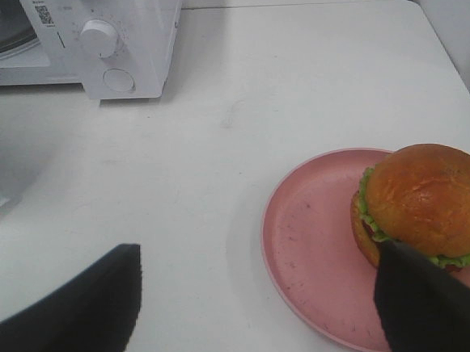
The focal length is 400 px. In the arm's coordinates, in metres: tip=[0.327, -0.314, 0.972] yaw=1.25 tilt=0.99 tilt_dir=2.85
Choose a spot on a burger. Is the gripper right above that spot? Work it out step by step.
Burger: pixel (430, 198)
Going straight down, the gripper lands: below the image
Offset right in the image ≈ 0.122 m
Offset up in the image ≈ 0.108 m
Image right, in the arm's axes = (cos(yaw), sin(yaw)) = (cos(1.25), sin(1.25)) = (0.315, 0.949)
Image up, in the arm's axes = (-sin(yaw), cos(yaw)) = (-0.949, 0.315)
Move = offset right · image right + offset up · image up = 0.122 · (0.315, 0.949) + 0.108 · (-0.949, 0.315) = (-0.064, 0.150) m
Target = tip + move = (0.327, -0.314) + (-0.064, 0.150) = (0.263, -0.164) m
Distance to move = √((-0.064)² + 0.150²) = 0.163 m
Lined up (within 0.02 m)? 0.163 ≥ 0.02, so no
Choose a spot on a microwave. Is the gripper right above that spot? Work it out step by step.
Microwave: pixel (105, 40)
Going straight down, the gripper lands: below the image
Offset right in the image ≈ -0.164 m
Offset up in the image ≈ 0.320 m
Image right, in the arm's axes = (cos(yaw), sin(yaw)) = (cos(1.25), sin(1.25)) = (0.315, 0.949)
Image up, in the arm's axes = (-sin(yaw), cos(yaw)) = (-0.949, 0.315)
Move = offset right · image right + offset up · image up = -0.164 · (0.315, 0.949) + 0.320 · (-0.949, 0.315) = (-0.355, -0.055) m
Target = tip + move = (0.327, -0.314) + (-0.355, -0.055) = (-0.028, -0.369) m
Distance to move = √((-0.355)² + (-0.055)²) = 0.359 m
Lined up (within 0.02 m)? 0.359 ≥ 0.02, so no
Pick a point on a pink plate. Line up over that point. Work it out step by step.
Pink plate: pixel (320, 273)
Going straight down, the gripper lands: below the image
Offset right in the image ≈ 0.053 m
Offset up in the image ≈ 0.089 m
Image right, in the arm's axes = (cos(yaw), sin(yaw)) = (cos(1.25), sin(1.25)) = (0.315, 0.949)
Image up, in the arm's axes = (-sin(yaw), cos(yaw)) = (-0.949, 0.315)
Move = offset right · image right + offset up · image up = 0.053 · (0.315, 0.949) + 0.089 · (-0.949, 0.315) = (-0.068, 0.078) m
Target = tip + move = (0.327, -0.314) + (-0.068, 0.078) = (0.259, -0.236) m
Distance to move = √((-0.068)² + 0.078²) = 0.103 m
Already lined up (within 0.02 m)? 0.103 ≥ 0.02, so no
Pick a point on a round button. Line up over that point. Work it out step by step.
Round button: pixel (117, 79)
Going straight down, the gripper lands: below the image
Offset right in the image ≈ -0.172 m
Offset up in the image ≈ 0.331 m
Image right, in the arm's axes = (cos(yaw), sin(yaw)) = (cos(1.25), sin(1.25)) = (0.315, 0.949)
Image up, in the arm's axes = (-sin(yaw), cos(yaw)) = (-0.949, 0.315)
Move = offset right · image right + offset up · image up = -0.172 · (0.315, 0.949) + 0.331 · (-0.949, 0.315) = (-0.368, -0.059) m
Target = tip + move = (0.327, -0.314) + (-0.368, -0.059) = (-0.041, -0.373) m
Distance to move = √((-0.368)² + (-0.059)²) = 0.373 m
Already lined up (within 0.02 m)? 0.373 ≥ 0.02, so no
